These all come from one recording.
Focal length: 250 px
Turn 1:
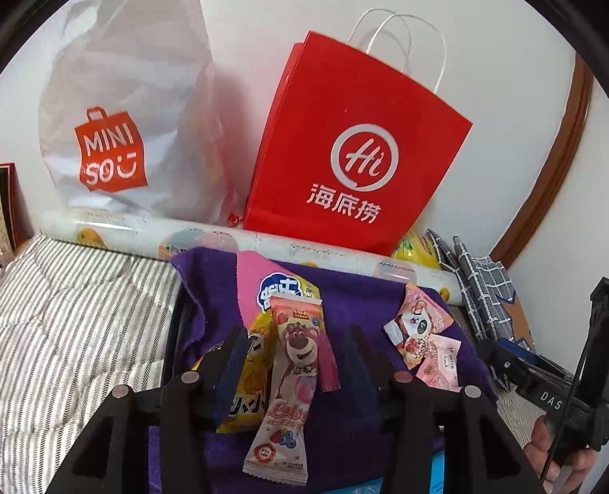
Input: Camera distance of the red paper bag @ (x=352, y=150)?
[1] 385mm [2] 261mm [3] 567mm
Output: [2]
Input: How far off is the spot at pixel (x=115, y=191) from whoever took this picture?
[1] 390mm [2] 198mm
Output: [2]
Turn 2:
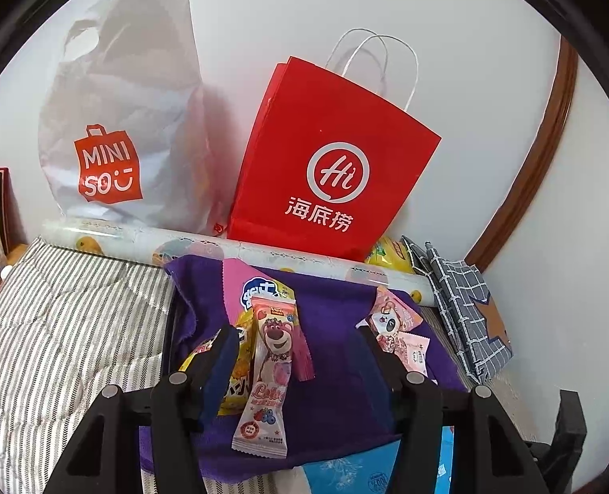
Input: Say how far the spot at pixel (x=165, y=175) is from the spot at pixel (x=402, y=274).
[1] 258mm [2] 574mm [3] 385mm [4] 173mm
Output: [3]
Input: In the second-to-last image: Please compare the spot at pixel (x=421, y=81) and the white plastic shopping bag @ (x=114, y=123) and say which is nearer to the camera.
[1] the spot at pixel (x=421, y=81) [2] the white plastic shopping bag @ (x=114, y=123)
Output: [2]
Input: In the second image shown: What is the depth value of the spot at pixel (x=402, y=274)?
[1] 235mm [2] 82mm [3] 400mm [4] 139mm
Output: [3]
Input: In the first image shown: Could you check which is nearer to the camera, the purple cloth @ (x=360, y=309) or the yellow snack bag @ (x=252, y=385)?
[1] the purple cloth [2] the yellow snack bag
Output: [2]
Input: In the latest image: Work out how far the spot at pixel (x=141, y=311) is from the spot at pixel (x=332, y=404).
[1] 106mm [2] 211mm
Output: [2]
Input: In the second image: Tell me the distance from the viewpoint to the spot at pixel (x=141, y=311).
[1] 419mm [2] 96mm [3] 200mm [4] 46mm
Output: [3]
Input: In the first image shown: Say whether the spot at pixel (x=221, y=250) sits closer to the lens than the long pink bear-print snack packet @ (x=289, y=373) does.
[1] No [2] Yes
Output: [1]
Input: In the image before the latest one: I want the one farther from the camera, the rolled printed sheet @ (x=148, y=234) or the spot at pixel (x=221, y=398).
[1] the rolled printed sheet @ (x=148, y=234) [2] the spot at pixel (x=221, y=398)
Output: [1]
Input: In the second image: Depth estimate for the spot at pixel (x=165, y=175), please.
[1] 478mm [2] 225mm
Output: [2]
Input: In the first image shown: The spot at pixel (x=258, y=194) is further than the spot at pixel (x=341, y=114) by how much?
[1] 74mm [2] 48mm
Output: [2]
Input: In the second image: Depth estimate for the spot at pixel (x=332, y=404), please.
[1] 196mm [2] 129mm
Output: [1]
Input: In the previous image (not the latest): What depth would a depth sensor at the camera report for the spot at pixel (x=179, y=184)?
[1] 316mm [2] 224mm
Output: [2]
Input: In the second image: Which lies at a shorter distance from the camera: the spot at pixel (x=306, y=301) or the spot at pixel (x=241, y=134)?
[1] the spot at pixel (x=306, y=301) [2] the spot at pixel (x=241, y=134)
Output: [1]
